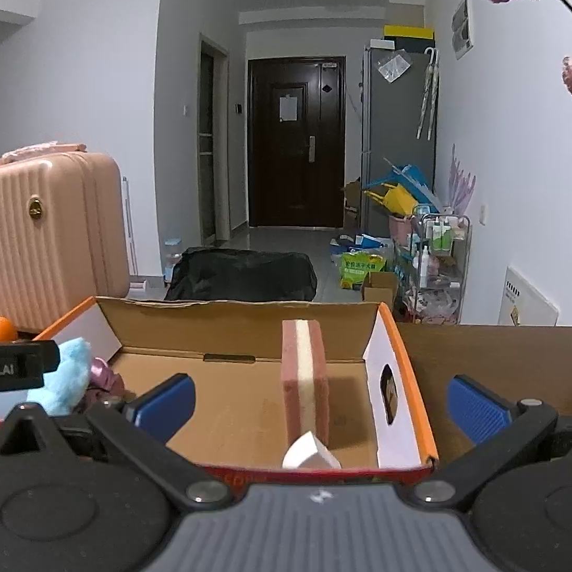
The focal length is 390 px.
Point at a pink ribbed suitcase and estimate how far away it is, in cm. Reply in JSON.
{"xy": [33, 233], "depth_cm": 36.5}
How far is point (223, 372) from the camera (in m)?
0.39
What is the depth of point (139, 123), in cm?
234.8
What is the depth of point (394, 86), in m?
2.57
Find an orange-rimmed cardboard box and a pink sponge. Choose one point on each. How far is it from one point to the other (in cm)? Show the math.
Orange-rimmed cardboard box: at (227, 346), depth ≈ 40.9 cm
Pink sponge: at (302, 365), depth ≈ 27.4 cm
Difference in the image plane ≈ 8.9 cm
Depth difference = 40.9 − 27.4 = 13.5 cm
Distance = √(difference in the image plane² + depth difference²) = √(8.9² + 13.5²) = 16.2 cm
